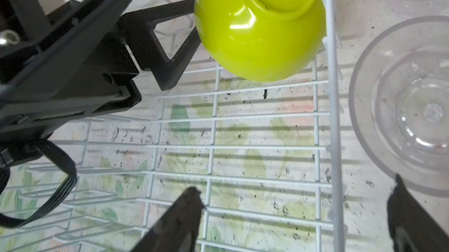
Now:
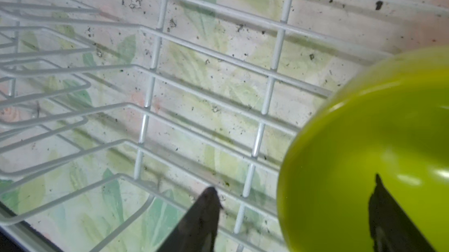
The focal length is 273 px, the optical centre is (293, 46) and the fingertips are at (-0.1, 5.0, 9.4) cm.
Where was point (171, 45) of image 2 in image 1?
[166, 158]
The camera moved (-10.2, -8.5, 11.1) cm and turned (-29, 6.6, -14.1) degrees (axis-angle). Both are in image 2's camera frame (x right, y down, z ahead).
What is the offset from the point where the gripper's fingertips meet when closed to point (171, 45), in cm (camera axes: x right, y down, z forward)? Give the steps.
Same point in image 1: (166, 158)
Lens distortion: small, but non-square pixels can throw off triangulation
Depth ≈ 20.0 cm
Right of the camera = (x − centre x) × depth ÷ focal length = (171 − 293) × 20.0 ÷ 273 = -8.9 cm
Down from the camera = (y − centre y) × depth ÷ focal length = (45 − 46) × 20.0 ÷ 273 = -0.1 cm
Offset = (right, down, depth) − fingertips = (-8.9, -0.1, 20.0) − (-0.1, 5.0, 9.4) = (-8.8, -5.1, 10.6) cm
Is that point where the fingertips would close? no
